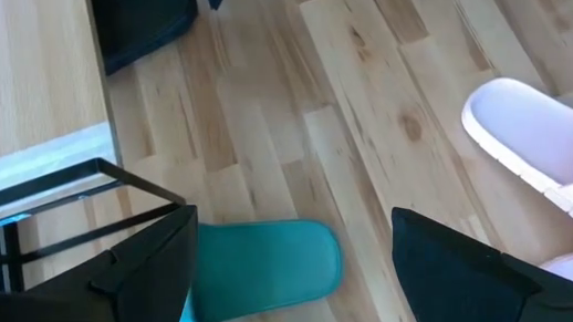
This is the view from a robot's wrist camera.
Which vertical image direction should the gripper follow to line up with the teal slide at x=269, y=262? Down.
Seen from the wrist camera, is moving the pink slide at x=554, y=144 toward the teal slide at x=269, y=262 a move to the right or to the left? Left.
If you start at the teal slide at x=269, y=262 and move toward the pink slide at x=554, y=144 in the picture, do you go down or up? Up.
